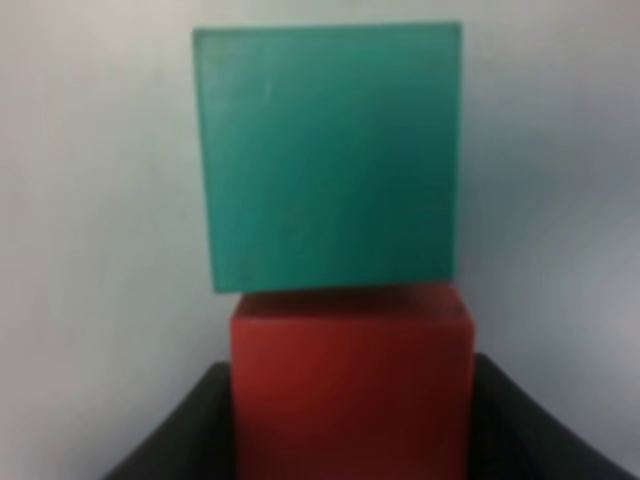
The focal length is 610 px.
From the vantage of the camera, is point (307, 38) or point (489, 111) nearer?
point (307, 38)

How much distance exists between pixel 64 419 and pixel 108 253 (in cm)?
4.0

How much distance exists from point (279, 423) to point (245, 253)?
0.102ft

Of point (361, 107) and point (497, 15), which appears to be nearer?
point (361, 107)

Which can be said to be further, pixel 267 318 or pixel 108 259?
pixel 108 259

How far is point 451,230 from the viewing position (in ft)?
0.328

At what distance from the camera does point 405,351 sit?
0.333ft

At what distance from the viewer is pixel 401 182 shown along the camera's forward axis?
9.7 centimetres

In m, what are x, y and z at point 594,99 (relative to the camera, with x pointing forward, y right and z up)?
(0.136, 0.060, 0.031)

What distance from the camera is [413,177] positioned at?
0.319ft

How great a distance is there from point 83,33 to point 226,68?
0.151 ft

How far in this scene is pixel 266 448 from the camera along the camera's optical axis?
10.7cm

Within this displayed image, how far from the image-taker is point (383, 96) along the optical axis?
0.309 feet

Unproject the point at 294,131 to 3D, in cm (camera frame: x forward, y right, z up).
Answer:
(9.4, -0.4, 1.7)

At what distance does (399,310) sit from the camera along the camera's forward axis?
10.4 cm

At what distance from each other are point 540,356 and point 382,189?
0.077 m

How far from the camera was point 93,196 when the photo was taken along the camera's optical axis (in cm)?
12.7
